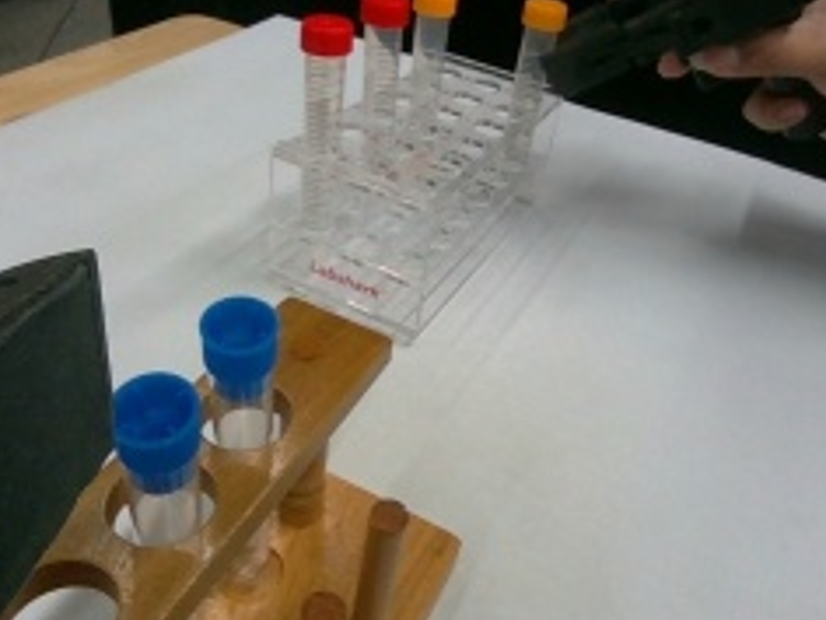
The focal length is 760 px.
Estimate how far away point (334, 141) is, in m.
0.33
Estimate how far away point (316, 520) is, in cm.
24.4
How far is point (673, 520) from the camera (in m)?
0.28
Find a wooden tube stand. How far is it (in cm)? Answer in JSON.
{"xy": [166, 583], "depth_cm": 14.8}
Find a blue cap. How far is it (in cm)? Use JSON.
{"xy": [159, 411], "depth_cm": 13.7}
